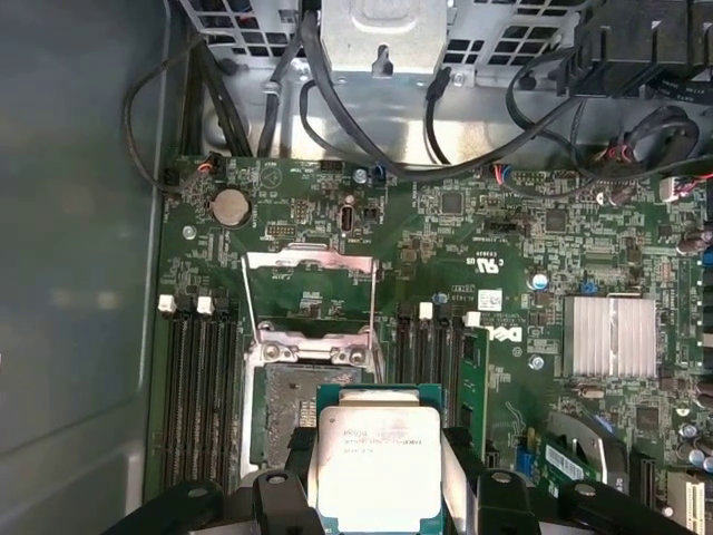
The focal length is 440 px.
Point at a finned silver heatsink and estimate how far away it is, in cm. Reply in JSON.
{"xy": [609, 331], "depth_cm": 22.9}
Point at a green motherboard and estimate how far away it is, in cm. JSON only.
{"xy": [486, 275], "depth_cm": 24.4}
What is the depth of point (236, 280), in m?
0.246
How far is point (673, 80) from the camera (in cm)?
18.1
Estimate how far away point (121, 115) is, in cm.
20.9
